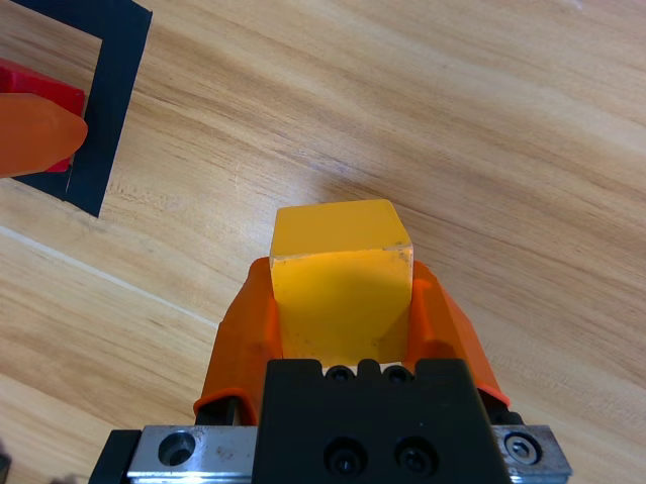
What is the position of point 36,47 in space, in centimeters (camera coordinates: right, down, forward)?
(-13.6, -9.2, 18.9)

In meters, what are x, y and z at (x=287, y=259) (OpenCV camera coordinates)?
(-0.010, 0.005, 0.113)

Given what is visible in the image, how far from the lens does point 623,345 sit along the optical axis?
184mm

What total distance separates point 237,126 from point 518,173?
128 millimetres

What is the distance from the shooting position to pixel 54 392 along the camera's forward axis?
0.23 meters

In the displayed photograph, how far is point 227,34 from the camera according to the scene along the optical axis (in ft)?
0.58

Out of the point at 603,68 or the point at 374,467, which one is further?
the point at 603,68

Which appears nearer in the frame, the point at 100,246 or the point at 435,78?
the point at 435,78

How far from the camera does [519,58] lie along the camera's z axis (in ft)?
0.54

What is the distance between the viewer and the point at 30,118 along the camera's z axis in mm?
150

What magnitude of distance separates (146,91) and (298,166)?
80mm

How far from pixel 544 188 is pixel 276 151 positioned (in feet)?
0.40

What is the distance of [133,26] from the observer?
181mm

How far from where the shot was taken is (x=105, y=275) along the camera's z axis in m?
0.21

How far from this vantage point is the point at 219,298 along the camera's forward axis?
0.673 ft

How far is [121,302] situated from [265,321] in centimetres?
14.1

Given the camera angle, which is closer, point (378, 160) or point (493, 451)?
point (493, 451)

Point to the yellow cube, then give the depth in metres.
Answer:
(343,278), 0.115 metres
